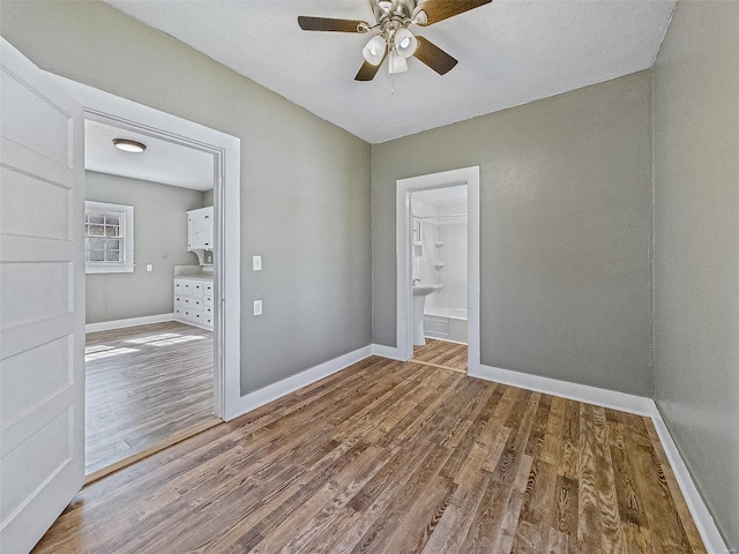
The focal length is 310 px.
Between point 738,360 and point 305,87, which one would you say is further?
point 305,87

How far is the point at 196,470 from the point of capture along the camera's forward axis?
1.73 metres

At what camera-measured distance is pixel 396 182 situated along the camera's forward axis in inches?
142

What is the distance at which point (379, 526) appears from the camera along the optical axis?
136 centimetres

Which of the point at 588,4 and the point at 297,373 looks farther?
the point at 297,373

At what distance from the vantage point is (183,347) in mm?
4203

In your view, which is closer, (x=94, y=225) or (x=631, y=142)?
(x=631, y=142)

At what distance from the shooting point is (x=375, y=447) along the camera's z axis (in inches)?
76.3

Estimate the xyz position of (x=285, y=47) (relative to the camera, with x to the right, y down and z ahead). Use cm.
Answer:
(-56, -155, 207)

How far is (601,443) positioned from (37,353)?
3064mm

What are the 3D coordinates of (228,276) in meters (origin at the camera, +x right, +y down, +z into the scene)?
(-1.05, 0.00, 2.27)

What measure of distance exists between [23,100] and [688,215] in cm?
307

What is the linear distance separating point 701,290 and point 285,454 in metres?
2.33

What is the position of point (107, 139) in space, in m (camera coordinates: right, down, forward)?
(-3.25, -1.71, 3.80)

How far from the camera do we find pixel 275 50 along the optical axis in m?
2.09

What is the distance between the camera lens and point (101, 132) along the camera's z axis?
359 centimetres

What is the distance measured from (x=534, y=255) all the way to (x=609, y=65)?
1479 mm

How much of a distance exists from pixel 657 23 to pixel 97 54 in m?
3.24

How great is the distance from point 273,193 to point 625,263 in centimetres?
290

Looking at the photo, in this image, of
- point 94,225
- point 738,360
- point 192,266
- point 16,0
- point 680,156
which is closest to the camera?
point 738,360

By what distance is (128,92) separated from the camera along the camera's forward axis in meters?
1.77

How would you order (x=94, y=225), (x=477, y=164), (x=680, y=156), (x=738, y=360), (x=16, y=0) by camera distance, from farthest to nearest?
(x=94, y=225), (x=477, y=164), (x=680, y=156), (x=16, y=0), (x=738, y=360)

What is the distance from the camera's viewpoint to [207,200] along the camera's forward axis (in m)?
6.52
